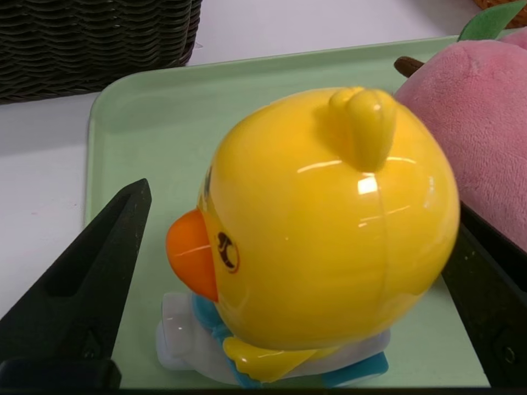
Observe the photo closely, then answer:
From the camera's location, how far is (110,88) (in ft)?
0.73

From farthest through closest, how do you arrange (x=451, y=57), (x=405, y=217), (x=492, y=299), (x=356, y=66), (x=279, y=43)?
1. (x=279, y=43)
2. (x=356, y=66)
3. (x=451, y=57)
4. (x=492, y=299)
5. (x=405, y=217)

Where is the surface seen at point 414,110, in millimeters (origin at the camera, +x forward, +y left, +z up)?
(136, -57, 33)

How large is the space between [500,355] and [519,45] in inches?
4.97

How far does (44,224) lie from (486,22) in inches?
9.45

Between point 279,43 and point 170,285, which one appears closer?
point 170,285

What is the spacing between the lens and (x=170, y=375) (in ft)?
0.47

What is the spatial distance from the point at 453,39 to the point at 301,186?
0.925ft

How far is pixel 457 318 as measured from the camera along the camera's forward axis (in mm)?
160

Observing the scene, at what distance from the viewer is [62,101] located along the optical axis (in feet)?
0.77

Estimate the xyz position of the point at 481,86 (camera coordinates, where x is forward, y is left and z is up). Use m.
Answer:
(0.124, -0.075, 0.038)

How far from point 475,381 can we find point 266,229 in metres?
0.14

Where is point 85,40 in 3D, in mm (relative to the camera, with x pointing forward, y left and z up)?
(203, 104, 92)

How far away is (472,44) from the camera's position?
138 mm

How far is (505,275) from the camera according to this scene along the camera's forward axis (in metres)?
0.08

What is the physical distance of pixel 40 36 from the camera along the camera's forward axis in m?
0.19

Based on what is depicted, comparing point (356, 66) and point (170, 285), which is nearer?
point (170, 285)

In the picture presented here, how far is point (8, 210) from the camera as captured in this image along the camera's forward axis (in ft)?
0.61

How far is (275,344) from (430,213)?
40mm

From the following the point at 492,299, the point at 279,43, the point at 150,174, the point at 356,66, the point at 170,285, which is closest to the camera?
the point at 492,299

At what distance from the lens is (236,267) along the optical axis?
0.07 meters

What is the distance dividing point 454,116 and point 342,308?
94mm
